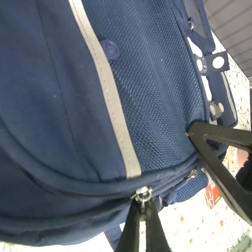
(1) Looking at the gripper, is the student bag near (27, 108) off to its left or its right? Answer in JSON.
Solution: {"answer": "left"}
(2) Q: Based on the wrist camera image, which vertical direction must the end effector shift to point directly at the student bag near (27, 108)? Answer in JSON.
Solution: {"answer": "up"}
